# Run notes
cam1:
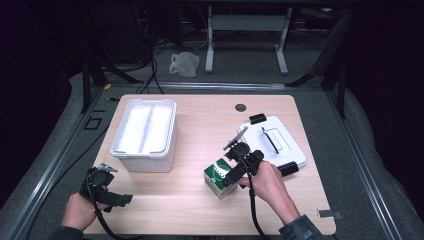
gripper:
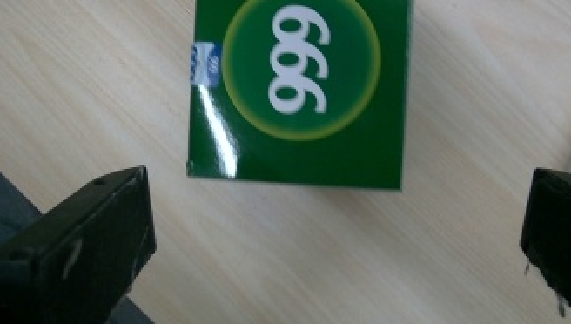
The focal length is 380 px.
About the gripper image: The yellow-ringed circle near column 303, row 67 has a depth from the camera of 0.112 m.
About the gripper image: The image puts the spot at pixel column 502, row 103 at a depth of 0.190 m.
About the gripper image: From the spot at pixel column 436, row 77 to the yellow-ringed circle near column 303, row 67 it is 0.111 m.
